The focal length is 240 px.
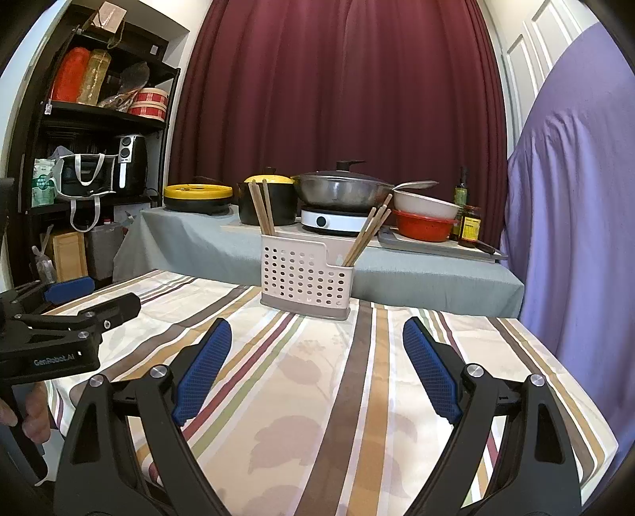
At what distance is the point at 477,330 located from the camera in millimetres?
414

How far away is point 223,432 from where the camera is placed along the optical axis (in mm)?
187

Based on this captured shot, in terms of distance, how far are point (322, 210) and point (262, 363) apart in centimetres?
47.8

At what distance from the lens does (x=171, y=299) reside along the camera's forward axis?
458mm

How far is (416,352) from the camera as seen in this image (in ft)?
0.335

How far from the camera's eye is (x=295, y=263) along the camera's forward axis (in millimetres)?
457

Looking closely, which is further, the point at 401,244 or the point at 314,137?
the point at 314,137

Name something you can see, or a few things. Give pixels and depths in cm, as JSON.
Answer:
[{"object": "striped tablecloth", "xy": [337, 397], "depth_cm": 25.8}, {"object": "beige perforated utensil holder", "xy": [306, 277], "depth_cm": 45.8}]

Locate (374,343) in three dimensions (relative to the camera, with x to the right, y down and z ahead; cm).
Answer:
(9.4, 14.5, 38.2)

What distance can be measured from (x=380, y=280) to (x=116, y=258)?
1.034 meters

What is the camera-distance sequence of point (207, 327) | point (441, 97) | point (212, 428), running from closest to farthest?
point (212, 428), point (207, 327), point (441, 97)

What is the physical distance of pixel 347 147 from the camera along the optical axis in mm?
1032

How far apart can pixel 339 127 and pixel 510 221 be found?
840 millimetres

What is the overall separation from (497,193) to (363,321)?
0.804 meters

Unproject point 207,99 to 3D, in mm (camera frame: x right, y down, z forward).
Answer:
(-629, -897, 1077)

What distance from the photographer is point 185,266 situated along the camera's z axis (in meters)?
0.744

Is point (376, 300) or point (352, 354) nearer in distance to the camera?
point (352, 354)

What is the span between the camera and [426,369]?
0.299 ft
